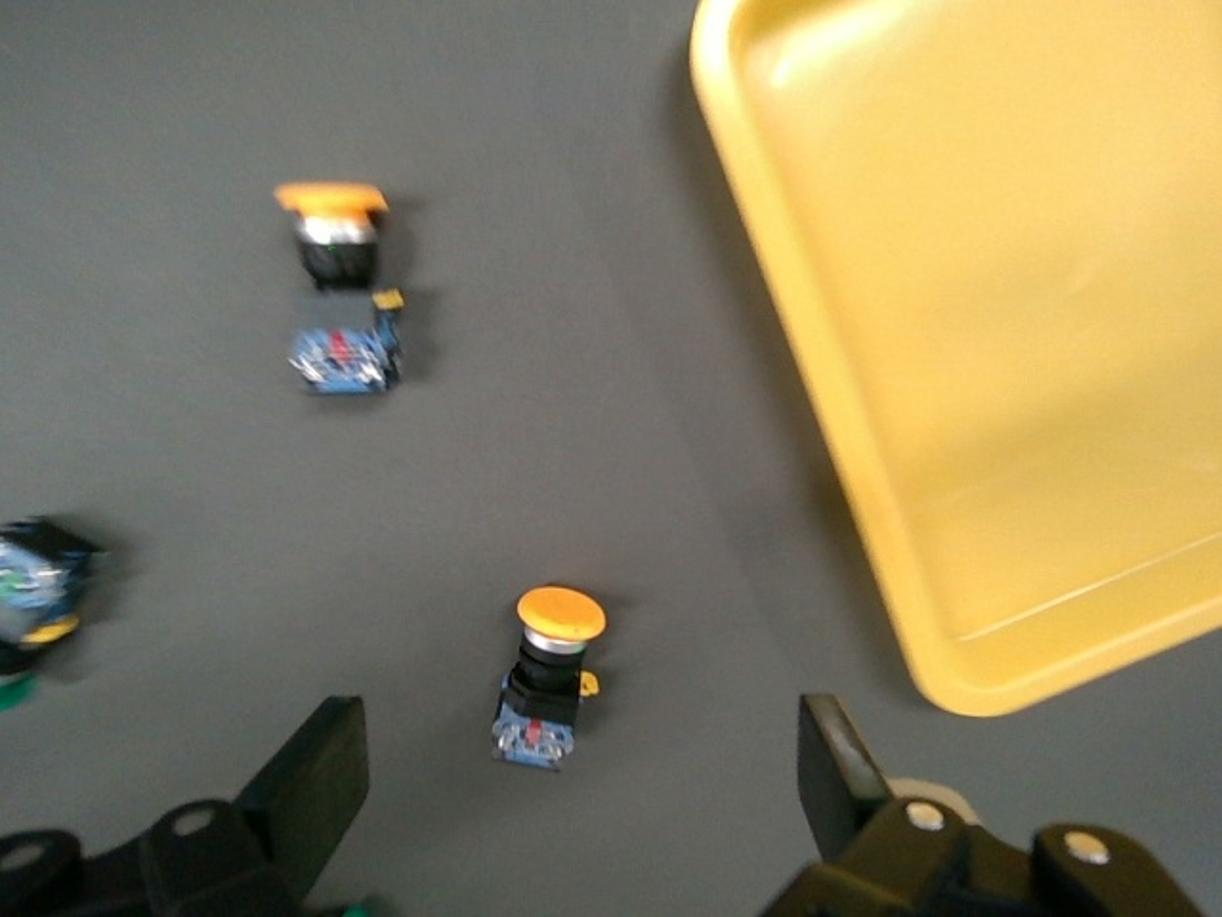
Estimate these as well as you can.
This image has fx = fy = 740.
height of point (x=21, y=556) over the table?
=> 2.4 cm
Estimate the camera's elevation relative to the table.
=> 32.1 cm
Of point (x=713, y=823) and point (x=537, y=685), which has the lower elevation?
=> point (x=713, y=823)
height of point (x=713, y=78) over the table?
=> 3.5 cm
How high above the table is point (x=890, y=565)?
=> 3.1 cm
